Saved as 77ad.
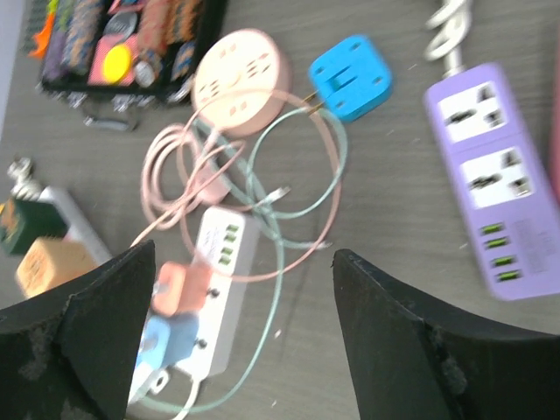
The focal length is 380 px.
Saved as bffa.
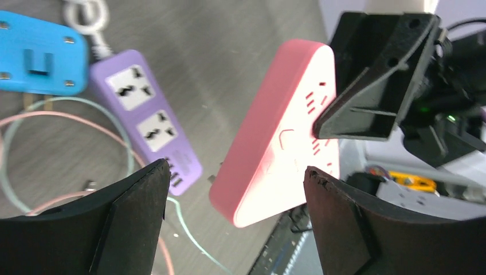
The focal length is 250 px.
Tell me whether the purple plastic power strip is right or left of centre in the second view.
left
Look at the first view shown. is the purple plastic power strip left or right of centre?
right
